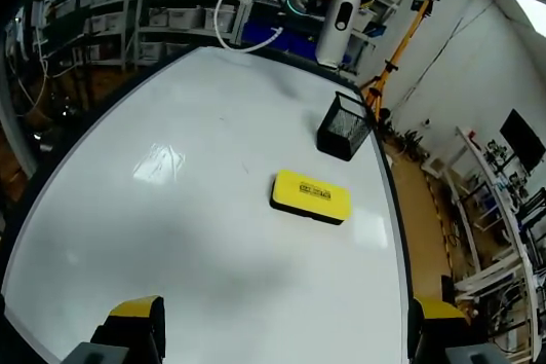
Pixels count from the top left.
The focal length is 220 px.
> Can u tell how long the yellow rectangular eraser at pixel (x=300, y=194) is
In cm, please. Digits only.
11.2
